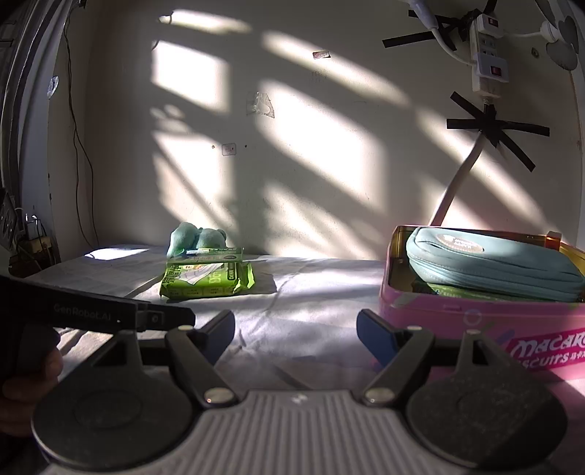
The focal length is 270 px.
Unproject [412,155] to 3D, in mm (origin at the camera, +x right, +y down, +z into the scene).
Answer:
(196, -168, 422)

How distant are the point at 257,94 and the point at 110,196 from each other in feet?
1.726

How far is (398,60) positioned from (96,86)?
85.4 cm

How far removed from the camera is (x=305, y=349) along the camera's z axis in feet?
0.755

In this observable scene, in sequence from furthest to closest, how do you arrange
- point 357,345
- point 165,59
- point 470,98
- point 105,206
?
point 105,206 → point 165,59 → point 470,98 → point 357,345

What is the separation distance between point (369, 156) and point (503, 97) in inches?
11.86

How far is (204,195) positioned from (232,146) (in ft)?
0.414

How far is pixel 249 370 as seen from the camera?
0.203 m

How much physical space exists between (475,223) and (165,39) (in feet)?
2.682

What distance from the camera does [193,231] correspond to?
49.0 cm

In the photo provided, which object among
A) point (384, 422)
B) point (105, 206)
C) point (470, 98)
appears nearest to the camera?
point (384, 422)

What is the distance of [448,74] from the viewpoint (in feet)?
1.164

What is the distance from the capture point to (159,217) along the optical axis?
2.009 feet

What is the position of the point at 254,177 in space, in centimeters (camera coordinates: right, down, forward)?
(-8.8, -14.6, 51.6)

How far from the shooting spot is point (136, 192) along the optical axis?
615mm

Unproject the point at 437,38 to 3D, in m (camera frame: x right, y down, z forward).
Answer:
(0.219, -0.339, 0.288)

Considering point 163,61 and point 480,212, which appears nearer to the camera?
point 480,212

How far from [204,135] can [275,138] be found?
165mm

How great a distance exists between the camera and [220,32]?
17.06 inches

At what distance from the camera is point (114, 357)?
67mm

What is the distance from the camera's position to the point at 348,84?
1.358 feet

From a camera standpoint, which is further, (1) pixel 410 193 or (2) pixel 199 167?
(2) pixel 199 167
